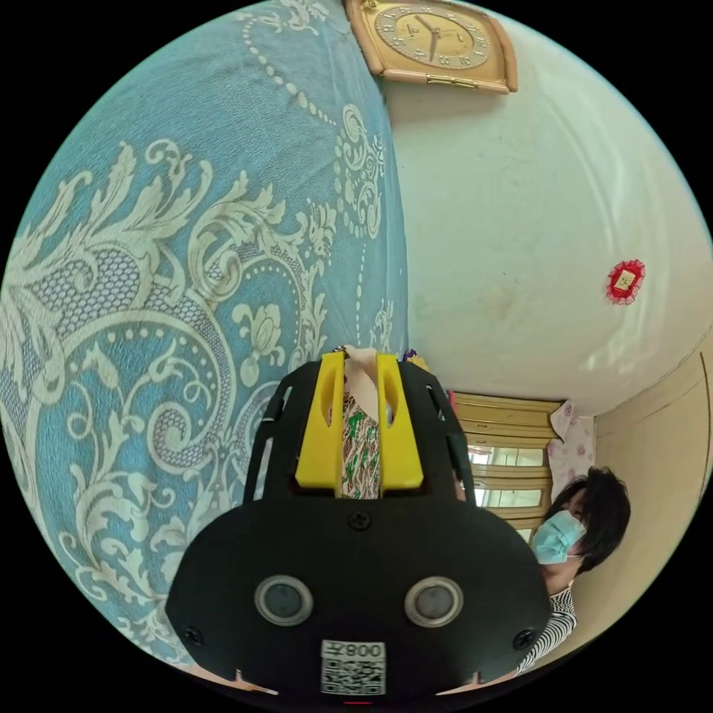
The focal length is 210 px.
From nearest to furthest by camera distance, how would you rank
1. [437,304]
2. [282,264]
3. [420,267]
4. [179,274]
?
1. [179,274]
2. [282,264]
3. [420,267]
4. [437,304]

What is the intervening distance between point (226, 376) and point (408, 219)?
3.224 feet

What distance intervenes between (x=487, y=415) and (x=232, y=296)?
8.771 feet

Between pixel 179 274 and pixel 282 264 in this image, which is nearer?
pixel 179 274

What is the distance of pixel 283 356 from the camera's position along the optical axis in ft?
0.711

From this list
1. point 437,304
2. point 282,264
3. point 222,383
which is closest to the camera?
point 222,383

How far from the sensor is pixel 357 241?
370 mm

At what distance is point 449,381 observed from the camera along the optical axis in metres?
2.215

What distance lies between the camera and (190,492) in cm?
10.7

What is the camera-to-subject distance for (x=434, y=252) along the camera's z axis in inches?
36.22

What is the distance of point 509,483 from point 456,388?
133.1 centimetres

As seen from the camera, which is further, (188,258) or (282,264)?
(282,264)

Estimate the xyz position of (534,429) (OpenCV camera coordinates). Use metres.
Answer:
(2.103, 0.792, 1.878)

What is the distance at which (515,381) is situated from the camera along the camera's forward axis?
1.848m

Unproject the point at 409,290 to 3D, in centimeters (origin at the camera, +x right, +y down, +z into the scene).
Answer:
(31.4, -43.8, 120.1)

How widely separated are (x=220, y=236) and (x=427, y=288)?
3.966ft

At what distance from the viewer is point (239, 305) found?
0.150m

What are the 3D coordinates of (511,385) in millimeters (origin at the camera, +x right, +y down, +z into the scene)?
(1713, 253, 1954)

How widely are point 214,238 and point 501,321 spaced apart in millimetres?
1551

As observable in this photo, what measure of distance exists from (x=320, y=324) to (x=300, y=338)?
0.053m

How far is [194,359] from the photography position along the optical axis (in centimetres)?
11.6

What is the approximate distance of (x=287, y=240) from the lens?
0.622 feet
